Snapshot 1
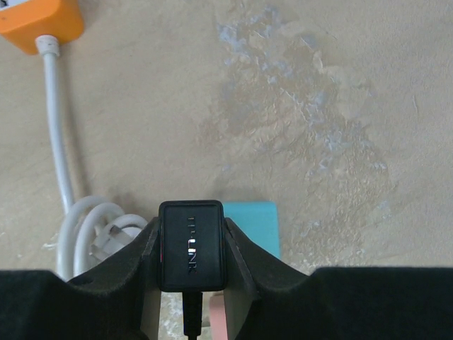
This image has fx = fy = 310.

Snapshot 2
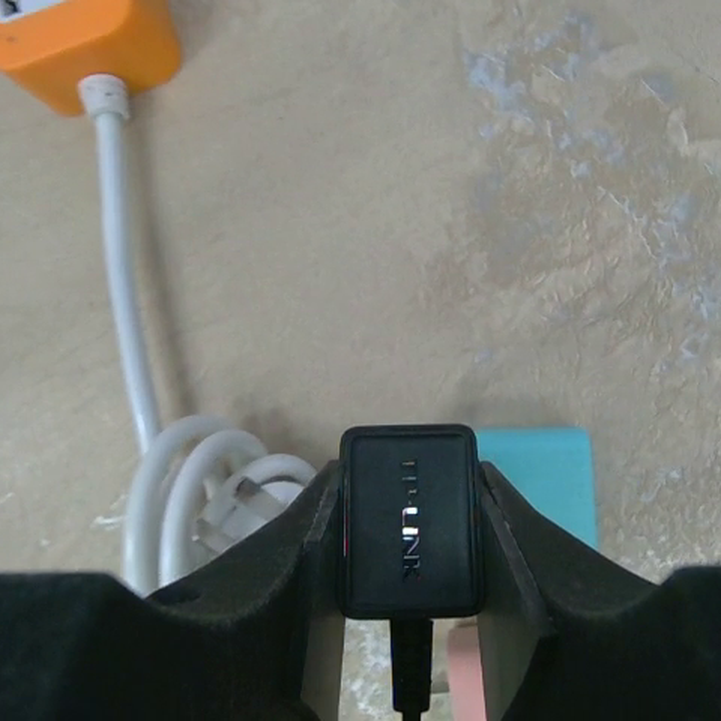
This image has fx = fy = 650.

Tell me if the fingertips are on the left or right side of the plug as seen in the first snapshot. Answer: right
